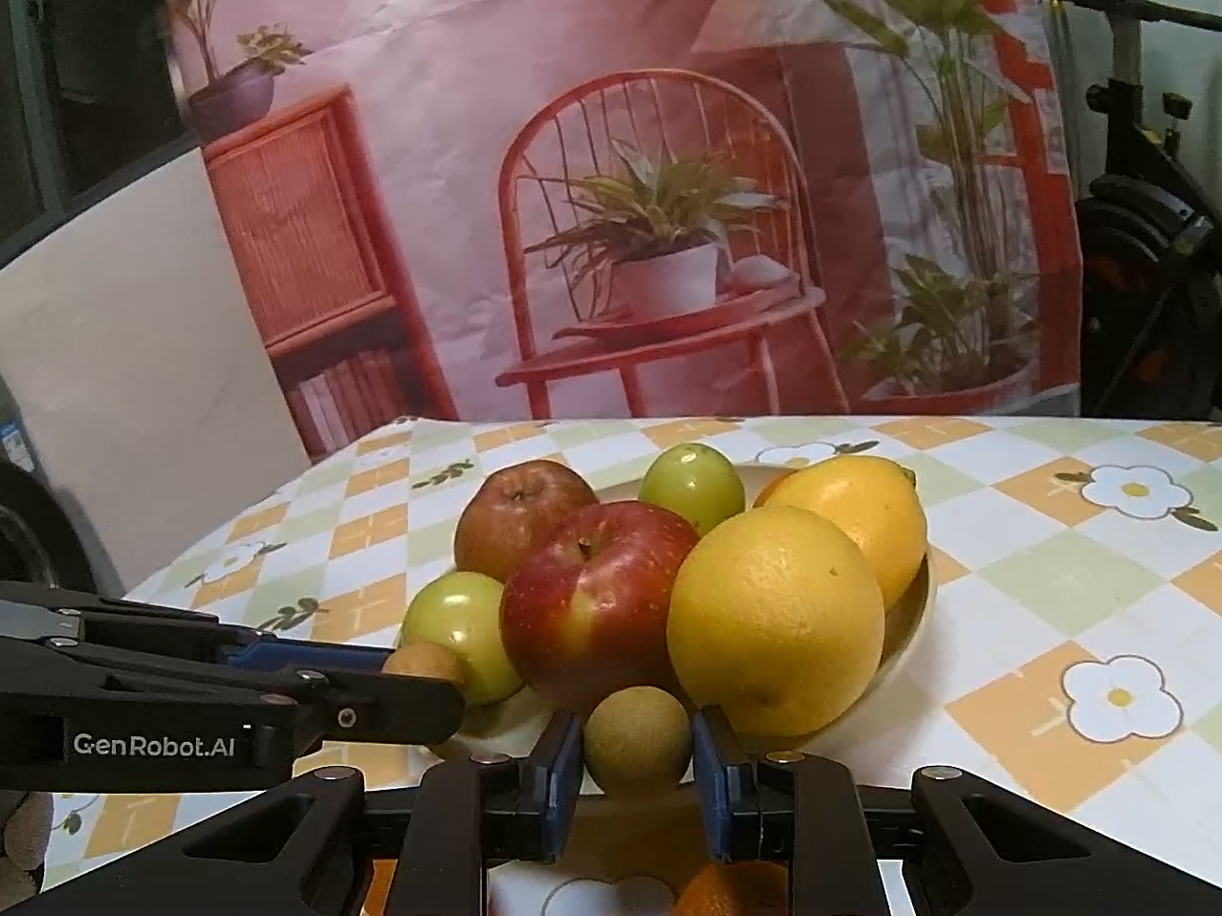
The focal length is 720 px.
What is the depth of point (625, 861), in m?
0.182
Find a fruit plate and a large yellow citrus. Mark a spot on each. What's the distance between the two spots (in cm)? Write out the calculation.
Fruit plate: pixel (509, 725), depth ~ 23.6 cm
Large yellow citrus: pixel (774, 621), depth ~ 15.6 cm
Gap in the image plane ~ 8.6 cm
Depth gap = 23.6 - 15.6 = 8.0 cm
Total distance = sqrt(gap in the image plane**2 + depth gap**2) = sqrt(8.6**2 + 8.0**2) = 11.7 cm
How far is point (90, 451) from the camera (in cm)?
103.8
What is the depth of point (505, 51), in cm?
70.0
